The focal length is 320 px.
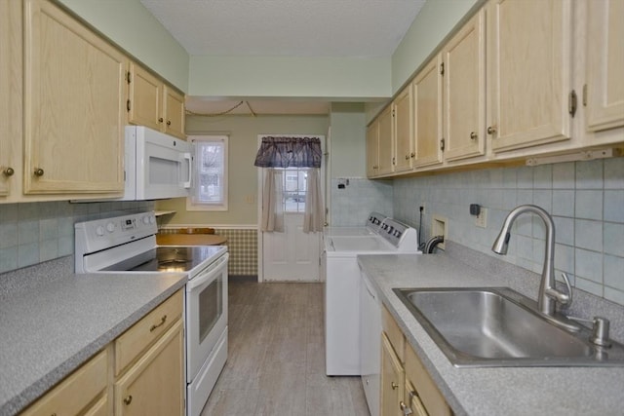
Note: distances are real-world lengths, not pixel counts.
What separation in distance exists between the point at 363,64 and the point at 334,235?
1419 mm

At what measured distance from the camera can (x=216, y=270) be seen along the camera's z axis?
207 centimetres

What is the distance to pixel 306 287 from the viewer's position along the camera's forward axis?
4.33 metres

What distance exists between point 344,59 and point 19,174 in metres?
2.08

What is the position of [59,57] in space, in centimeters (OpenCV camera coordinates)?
(-98, -58, 126)

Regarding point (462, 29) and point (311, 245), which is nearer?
point (462, 29)

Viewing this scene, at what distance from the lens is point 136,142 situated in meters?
1.68

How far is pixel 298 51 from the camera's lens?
234cm

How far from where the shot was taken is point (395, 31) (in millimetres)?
2078

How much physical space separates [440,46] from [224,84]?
1540 mm

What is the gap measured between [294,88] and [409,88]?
0.85m

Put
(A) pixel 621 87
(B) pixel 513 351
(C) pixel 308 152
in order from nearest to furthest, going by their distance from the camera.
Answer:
(A) pixel 621 87
(B) pixel 513 351
(C) pixel 308 152

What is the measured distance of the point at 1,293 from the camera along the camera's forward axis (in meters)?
1.28

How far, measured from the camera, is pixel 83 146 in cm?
139

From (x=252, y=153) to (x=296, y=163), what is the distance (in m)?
0.71

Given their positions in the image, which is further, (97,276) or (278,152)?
(278,152)

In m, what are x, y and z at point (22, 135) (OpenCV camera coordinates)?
(-0.98, -0.24, 1.10)

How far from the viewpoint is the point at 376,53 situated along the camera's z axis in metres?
2.37

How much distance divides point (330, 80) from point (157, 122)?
1.25 m

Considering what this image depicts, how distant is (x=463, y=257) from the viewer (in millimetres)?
1880

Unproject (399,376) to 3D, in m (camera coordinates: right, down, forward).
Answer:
(0.32, 0.62, 1.20)

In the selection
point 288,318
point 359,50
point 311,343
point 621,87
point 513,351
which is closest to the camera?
point 621,87

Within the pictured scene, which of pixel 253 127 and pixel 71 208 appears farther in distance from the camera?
pixel 253 127
